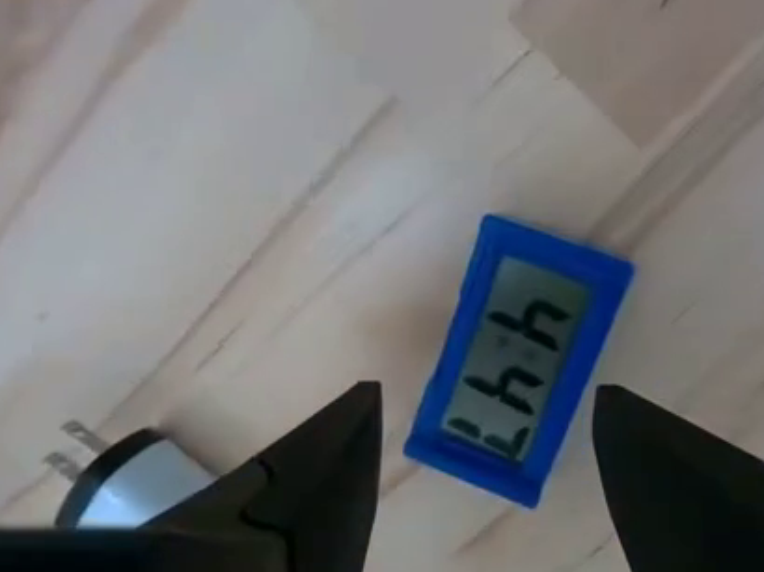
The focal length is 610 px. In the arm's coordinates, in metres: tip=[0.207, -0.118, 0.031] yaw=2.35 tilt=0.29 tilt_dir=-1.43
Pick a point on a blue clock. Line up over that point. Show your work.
Blue clock: at (517, 360)
Where the gripper would land: (512, 361)
Error right in the image ≈ 0.001 m
Error up in the image ≈ 0.000 m
Image right, in the arm's axes = (cos(yaw), sin(yaw)) = (cos(2.35), sin(2.35)) = (-0.703, 0.711)
Image up, in the arm's axes = (-sin(yaw), cos(yaw)) = (-0.711, -0.703)
Move = error right · image right + error up · image up = 0.001 · (-0.703, 0.711) + 0.000 · (-0.711, -0.703) = (-0.001, 0.001) m
Goal = tip + move = (0.207, -0.118) + (-0.001, 0.001) = (0.206, -0.117) m
Length of the move = √((-0.001)² + 0.001²) = 0.001 m
Lined up before moving (within 0.02 m)? 0.001 < 0.02, so yes
